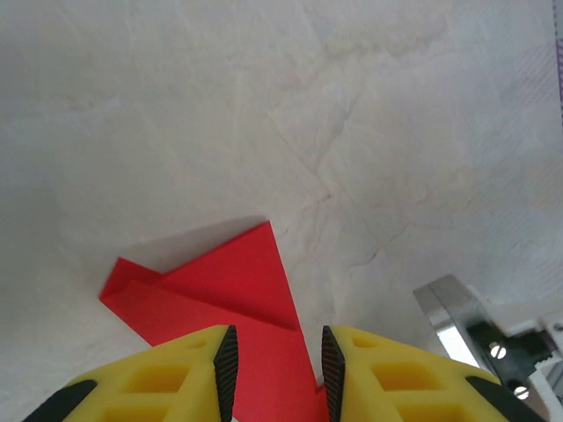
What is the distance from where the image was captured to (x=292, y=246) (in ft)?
0.587

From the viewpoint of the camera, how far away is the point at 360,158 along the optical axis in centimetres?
21.3

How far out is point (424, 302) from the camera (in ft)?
0.546

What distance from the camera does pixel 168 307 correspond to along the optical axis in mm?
139

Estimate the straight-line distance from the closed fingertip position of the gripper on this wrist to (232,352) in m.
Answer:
0.014

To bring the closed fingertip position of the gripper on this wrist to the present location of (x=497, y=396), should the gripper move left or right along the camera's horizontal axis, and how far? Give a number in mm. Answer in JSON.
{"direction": "right", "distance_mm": 37}

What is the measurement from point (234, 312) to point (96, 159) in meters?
0.086

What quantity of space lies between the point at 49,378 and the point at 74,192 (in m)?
0.063

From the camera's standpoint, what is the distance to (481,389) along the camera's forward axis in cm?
5.9

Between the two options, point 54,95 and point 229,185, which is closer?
point 54,95

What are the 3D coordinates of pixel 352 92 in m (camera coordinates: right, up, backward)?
(0.046, 0.073, -0.210)

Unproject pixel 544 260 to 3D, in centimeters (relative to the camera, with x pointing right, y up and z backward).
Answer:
(33.0, -6.0, -42.1)

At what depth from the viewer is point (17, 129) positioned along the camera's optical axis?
110 mm

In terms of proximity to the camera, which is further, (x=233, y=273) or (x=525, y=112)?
(x=525, y=112)

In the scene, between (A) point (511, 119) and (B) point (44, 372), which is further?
(A) point (511, 119)

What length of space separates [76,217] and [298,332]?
4.66 inches

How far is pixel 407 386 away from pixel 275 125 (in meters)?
0.133

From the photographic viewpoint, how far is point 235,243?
0.518ft

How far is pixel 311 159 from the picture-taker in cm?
18.8

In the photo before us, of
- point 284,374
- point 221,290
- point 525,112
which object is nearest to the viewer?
point 221,290

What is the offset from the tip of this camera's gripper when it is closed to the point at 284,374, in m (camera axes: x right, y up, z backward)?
(0.003, -0.047, -0.081)

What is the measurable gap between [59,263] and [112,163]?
3.9cm

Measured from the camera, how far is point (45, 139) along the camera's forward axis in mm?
115

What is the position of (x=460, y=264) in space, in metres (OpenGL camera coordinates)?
(0.156, -0.044, -0.290)

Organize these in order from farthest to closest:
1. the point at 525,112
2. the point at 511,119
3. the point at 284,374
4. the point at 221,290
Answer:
the point at 525,112, the point at 511,119, the point at 284,374, the point at 221,290

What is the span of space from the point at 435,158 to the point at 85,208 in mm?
245

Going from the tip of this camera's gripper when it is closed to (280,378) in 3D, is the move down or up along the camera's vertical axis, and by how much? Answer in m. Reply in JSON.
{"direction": "down", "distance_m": 0.048}
